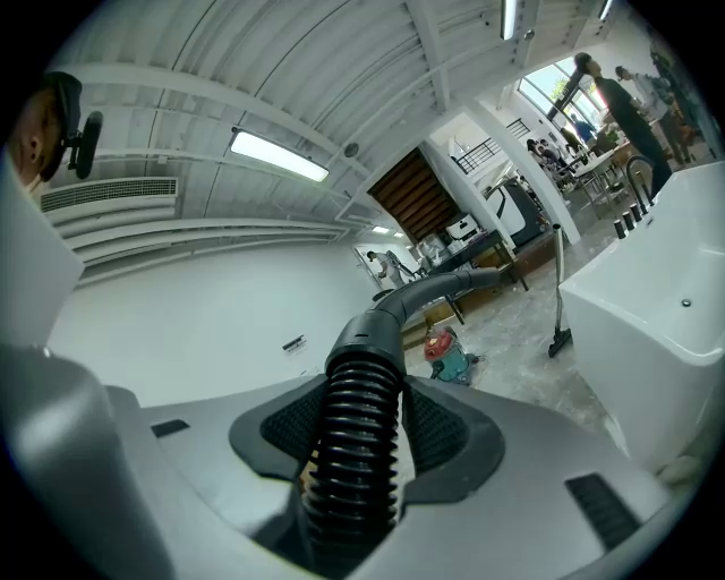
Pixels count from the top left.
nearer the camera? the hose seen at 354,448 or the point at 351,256 hose seen at 354,448
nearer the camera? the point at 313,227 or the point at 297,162 point at 297,162
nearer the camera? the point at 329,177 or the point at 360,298 point at 329,177
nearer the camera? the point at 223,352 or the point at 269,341 point at 223,352
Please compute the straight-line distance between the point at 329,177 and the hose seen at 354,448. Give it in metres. 2.98
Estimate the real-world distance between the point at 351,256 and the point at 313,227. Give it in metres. 1.52
